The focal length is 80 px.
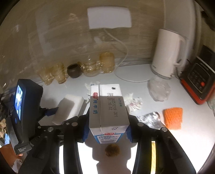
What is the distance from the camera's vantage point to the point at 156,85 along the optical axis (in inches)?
10.55

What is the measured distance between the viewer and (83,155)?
0.15 m

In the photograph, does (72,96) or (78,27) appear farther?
(78,27)

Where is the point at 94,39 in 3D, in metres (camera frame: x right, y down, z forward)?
(-0.059, -0.231, 0.344)

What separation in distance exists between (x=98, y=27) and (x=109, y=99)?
12.24 inches

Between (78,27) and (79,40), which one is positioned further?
(79,40)

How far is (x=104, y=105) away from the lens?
0.323 feet

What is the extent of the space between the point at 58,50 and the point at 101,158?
465 millimetres

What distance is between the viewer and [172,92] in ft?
0.94

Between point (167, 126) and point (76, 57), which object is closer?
point (167, 126)

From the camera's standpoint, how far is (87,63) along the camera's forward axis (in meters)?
0.38

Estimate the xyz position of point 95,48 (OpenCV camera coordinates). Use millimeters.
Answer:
(-59, -195, 377)

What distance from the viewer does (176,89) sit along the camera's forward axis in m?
0.30

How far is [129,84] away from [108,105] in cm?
26.6

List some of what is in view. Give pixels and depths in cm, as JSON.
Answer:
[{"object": "dark pot", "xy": [74, 71], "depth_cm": 36.6}, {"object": "foam block", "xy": [68, 108], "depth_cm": 18.9}, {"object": "white kettle", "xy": [166, 53], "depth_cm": 28.7}, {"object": "foil wrapper", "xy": [150, 118], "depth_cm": 20.8}]

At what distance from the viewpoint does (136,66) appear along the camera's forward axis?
457 mm

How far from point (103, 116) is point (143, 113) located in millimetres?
200

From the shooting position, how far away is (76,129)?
71mm
